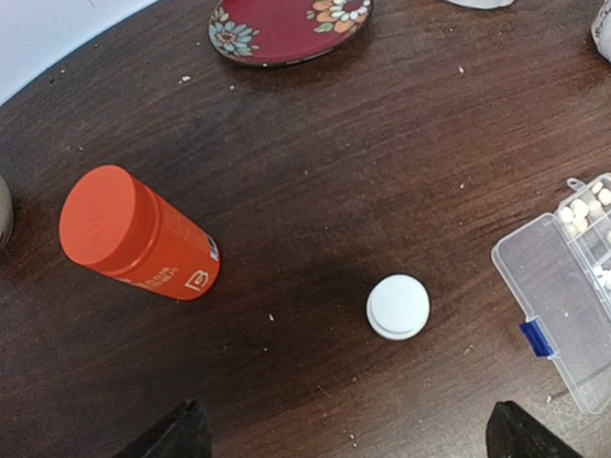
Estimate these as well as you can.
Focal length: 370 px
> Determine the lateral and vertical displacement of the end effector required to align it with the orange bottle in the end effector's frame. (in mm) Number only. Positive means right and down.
-103, -27
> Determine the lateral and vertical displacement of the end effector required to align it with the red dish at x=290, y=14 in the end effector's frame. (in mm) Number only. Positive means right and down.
-59, -152
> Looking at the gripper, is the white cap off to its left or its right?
right
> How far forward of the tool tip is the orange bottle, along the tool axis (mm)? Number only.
70
